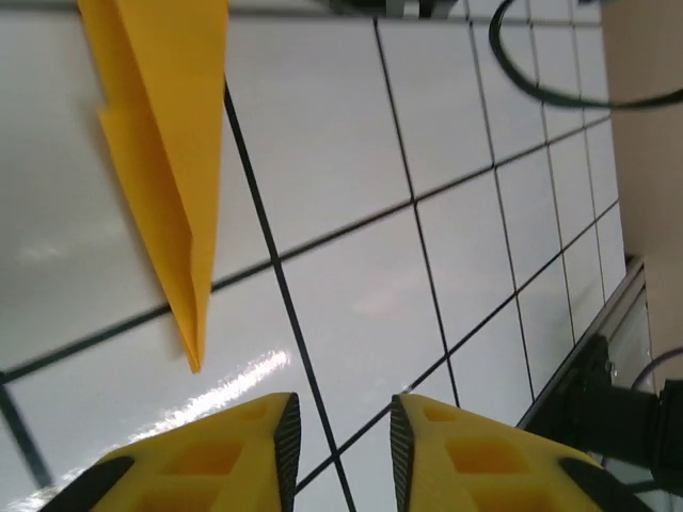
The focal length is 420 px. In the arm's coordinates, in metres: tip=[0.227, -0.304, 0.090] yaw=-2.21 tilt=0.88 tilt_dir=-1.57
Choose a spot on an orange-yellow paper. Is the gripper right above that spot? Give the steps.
Orange-yellow paper: at (157, 48)
Going straight down, the gripper lands at: (189, 355)
Gap right in the picture ≈ -0.013 m
Gap up in the picture ≈ 0.108 m
Picture right, in the arm's axes = (cos(yaw), sin(yaw)) = (cos(-2.21), sin(-2.21)) = (-0.597, -0.803)
Picture up, in the arm's axes = (-sin(yaw), cos(yaw)) = (0.803, -0.597)
Move = gap right * picture right + gap up * picture up = -0.013 * (-0.597, -0.803) + 0.108 * (0.803, -0.597) = (0.094, -0.054) m
Target = tip + move = (0.227, -0.304) + (0.094, -0.054) = (0.321, -0.358) m
Length of the move = sqrt(0.094^2 + (-0.054)^2) = 0.108 m
Lined up (within 0.02 m)? 0.108 >= 0.02, so no
